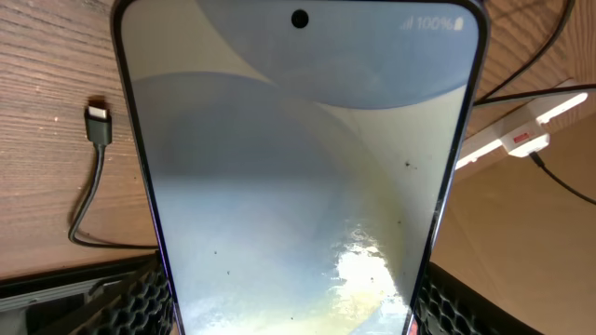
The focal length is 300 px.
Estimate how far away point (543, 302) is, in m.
0.725
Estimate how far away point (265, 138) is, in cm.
7.0
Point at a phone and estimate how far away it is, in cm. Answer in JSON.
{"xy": [301, 97], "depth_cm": 6.5}
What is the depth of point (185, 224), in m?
0.080
